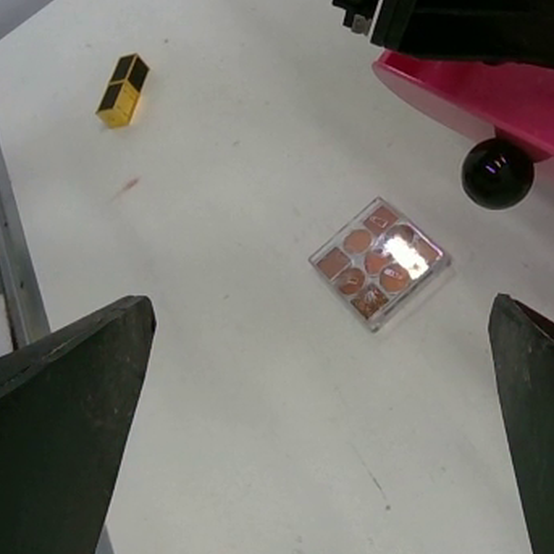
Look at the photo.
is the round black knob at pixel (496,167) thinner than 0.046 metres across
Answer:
yep
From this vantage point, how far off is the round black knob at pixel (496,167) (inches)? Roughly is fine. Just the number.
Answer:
10
